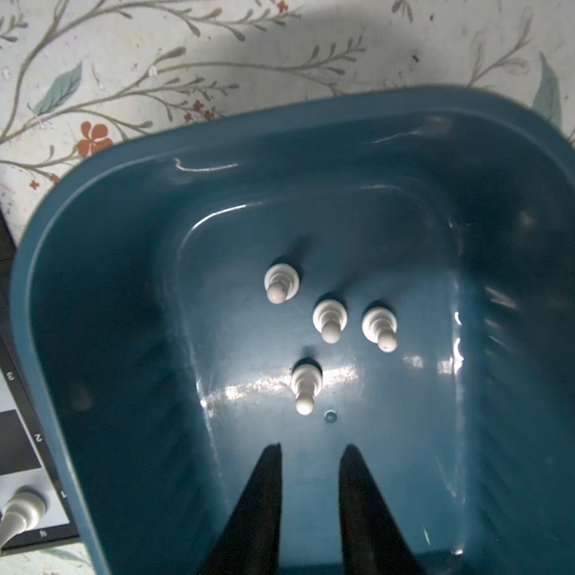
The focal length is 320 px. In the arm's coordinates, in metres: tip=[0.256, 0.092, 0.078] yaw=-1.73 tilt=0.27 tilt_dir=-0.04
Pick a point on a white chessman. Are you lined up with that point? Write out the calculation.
White chessman: pixel (26, 508)
Where the gripper would land: (313, 364)
Error right in the image ~ -0.142 m
Error up in the image ~ -0.067 m
Image right, in the arm's axes = (cos(yaw), sin(yaw)) = (cos(-1.73), sin(-1.73)) = (-0.159, -0.987)
Image up, in the arm's axes = (-sin(yaw), cos(yaw)) = (0.987, -0.159)
Move = error right * image right + error up * image up = -0.142 * (-0.159, -0.987) + (-0.067) * (0.987, -0.159) = (-0.044, 0.151) m
Goal = tip + move = (0.256, 0.092) + (-0.044, 0.151) = (0.212, 0.243) m
Length of the move = sqrt((-0.044)**2 + 0.151**2) = 0.157 m
Lined up (within 0.02 m)? 0.157 >= 0.02, so no
